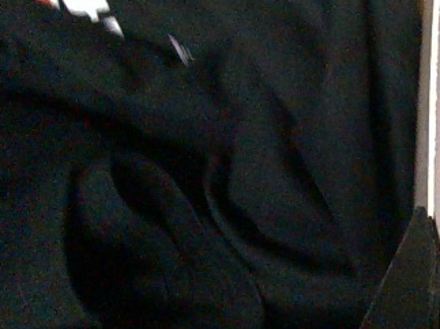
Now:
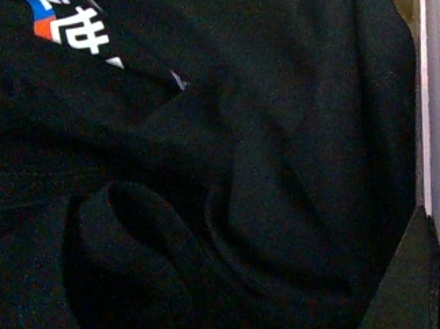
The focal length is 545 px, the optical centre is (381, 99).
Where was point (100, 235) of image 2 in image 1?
[99, 206]
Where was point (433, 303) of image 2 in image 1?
on the gripper
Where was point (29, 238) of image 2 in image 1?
[26, 206]
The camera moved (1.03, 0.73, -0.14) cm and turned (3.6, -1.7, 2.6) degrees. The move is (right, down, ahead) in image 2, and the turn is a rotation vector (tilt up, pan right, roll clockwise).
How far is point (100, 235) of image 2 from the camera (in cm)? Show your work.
In image 1: (99, 206)
Lens distortion: small
Corrected for the turn = (99, 206) rotated by (-3.6, 1.7, -2.6) degrees = (121, 253)
Shift in x = 121 − 100 = 21 px
Pixels from centre = 121 − 381 = -260 px
Depth = (focal length × move right − pixels from centre × move ahead) / shift = (545 × 1.03 − (-260) × (-0.14)) / 21 = (561.35 − 36.4) / 21 = 524.95 / 21 = 25.0 cm
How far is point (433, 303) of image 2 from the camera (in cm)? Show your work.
In image 1: it moves with the camera, so can't triangulate
Estimated depth ≈ 7.4 cm
